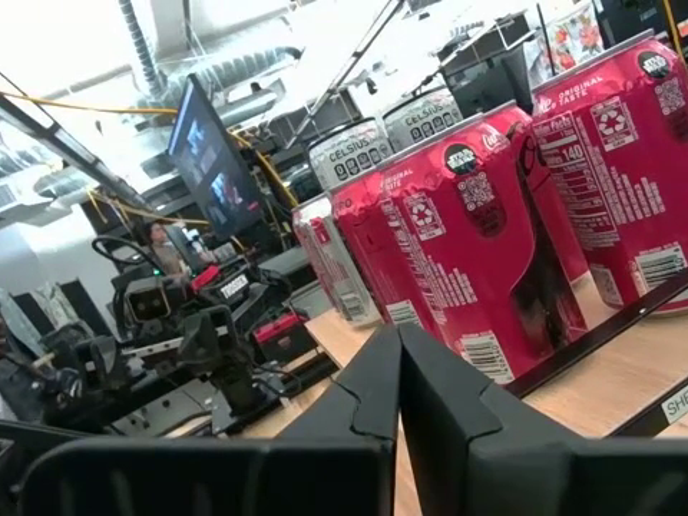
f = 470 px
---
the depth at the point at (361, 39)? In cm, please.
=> It's 489.5 cm away.
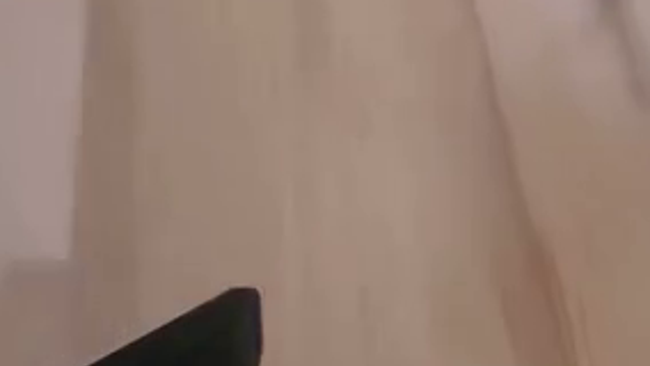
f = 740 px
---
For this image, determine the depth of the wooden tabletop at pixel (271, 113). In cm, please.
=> 22.7 cm.
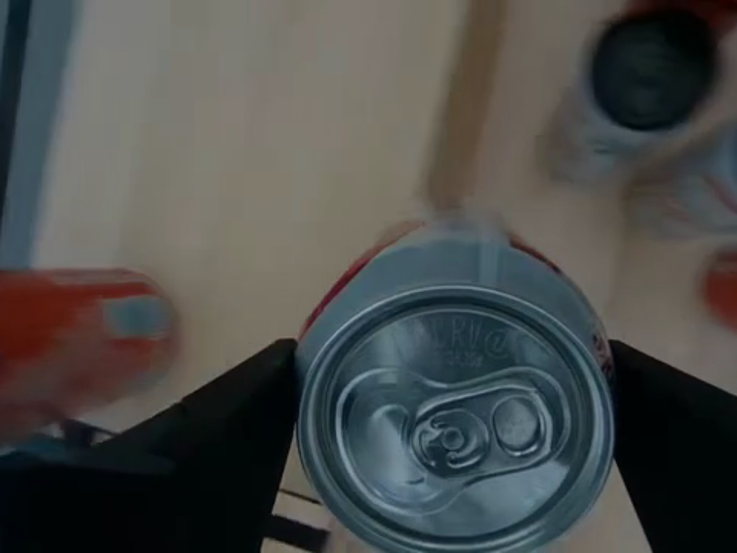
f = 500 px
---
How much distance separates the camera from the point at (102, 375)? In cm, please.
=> It's roughly 20.5 cm from the lens.
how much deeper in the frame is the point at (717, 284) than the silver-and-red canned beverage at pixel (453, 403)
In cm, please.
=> Roughly 23.6 cm farther from the camera.
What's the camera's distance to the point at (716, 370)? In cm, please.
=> About 33.4 cm.
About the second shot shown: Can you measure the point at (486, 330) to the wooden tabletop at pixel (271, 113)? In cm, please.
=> 9.0 cm or so.
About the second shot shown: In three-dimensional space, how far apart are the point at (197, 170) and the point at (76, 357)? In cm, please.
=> ~5.9 cm
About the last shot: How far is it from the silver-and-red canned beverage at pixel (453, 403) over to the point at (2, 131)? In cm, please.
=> My estimate is 167.0 cm.
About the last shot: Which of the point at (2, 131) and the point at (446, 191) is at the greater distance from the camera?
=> Farther: the point at (2, 131)
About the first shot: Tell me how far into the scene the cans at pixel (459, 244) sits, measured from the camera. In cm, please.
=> 19.8 cm or so.
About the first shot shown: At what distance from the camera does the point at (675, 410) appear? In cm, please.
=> 17.3 cm.
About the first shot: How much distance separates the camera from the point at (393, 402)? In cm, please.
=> About 6.8 cm from the camera.
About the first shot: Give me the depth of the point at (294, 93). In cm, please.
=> Maybe 487.6 cm.
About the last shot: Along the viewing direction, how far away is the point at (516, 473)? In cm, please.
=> Roughly 8.3 cm from the viewpoint.
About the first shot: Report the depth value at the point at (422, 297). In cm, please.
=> Close to 24.9 cm.
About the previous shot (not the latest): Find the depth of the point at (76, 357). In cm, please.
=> The camera is 17.3 cm from the point at (76, 357).
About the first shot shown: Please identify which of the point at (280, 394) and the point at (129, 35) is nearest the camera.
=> I'd say the point at (280, 394).
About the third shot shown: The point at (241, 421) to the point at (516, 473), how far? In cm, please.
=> 4.6 cm or so.
